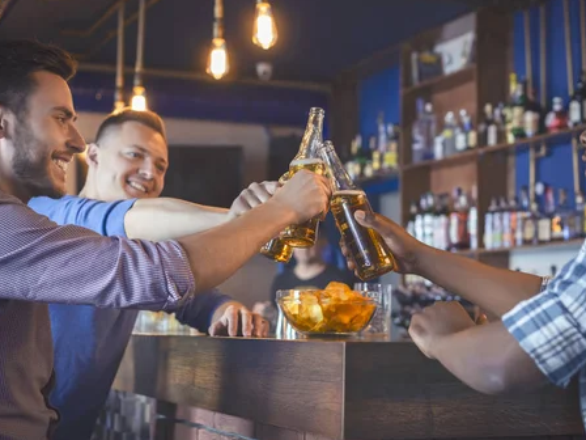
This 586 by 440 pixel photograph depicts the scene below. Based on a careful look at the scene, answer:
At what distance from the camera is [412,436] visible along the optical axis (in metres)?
1.50

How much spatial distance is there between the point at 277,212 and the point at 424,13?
4.05 meters

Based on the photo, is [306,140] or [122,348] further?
[122,348]

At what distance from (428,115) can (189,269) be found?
4492 mm

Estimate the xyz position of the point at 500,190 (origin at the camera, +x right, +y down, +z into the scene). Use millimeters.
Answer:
(1145, -163, 5147)

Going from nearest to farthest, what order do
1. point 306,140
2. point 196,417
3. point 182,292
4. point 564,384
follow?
point 564,384 → point 182,292 → point 306,140 → point 196,417

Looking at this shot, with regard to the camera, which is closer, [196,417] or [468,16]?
[196,417]

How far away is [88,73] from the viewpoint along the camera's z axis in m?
6.62

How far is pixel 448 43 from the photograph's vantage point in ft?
18.6

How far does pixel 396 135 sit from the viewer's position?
6025 mm

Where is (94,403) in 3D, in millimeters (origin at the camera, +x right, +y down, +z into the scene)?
(-498, 462, 2363)

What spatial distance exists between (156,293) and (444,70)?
4568 mm

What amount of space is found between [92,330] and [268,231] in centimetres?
92

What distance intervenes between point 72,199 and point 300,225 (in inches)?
35.3

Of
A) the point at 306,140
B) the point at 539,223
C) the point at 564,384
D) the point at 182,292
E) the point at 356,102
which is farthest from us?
the point at 356,102

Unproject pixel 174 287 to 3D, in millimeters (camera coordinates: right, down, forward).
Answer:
(-175, 100, 1391)

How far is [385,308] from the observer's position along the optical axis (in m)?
1.99

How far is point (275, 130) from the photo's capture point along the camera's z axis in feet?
23.5

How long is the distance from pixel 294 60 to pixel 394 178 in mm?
1075

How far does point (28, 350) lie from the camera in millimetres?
1575

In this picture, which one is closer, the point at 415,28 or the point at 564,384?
the point at 564,384

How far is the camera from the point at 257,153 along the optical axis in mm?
7177

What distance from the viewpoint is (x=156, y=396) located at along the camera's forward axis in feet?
7.64
